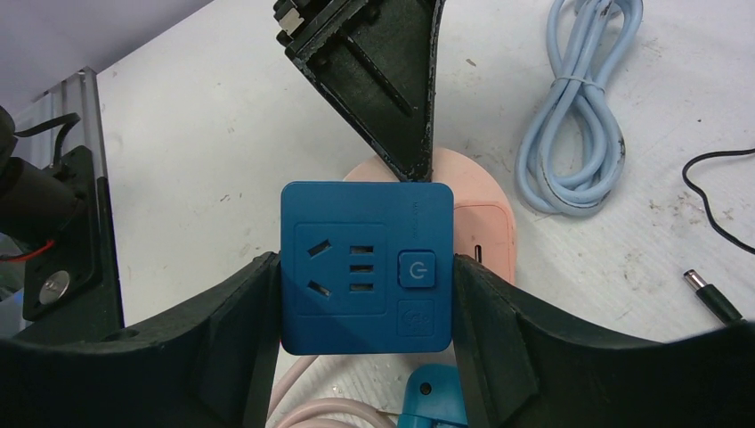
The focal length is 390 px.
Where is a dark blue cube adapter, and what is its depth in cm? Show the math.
Position in the image: (365, 231)
Edges: (281, 268), (451, 268)
Size in pixels = 451 − 281 = 170 px
True size ≈ 5.7 cm
Depth = focal length × true size / size in pixels = 390 × 5.7 / 170 = 13.1 cm
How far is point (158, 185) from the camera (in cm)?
37.0
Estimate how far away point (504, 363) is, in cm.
8.5
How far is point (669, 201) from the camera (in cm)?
22.0
